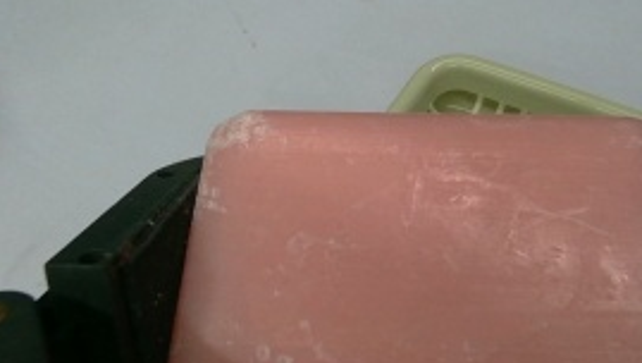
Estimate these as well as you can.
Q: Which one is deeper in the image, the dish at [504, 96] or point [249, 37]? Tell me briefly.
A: That's point [249, 37].
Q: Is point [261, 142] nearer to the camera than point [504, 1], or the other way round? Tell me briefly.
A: That's point [261, 142].
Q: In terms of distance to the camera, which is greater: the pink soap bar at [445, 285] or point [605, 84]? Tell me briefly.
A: My answer is point [605, 84].
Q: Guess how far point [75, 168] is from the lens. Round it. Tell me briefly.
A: That's 27 centimetres.
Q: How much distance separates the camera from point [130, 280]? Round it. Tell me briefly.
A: 7 centimetres.
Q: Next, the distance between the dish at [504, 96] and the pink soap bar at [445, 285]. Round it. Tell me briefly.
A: About 16 centimetres.
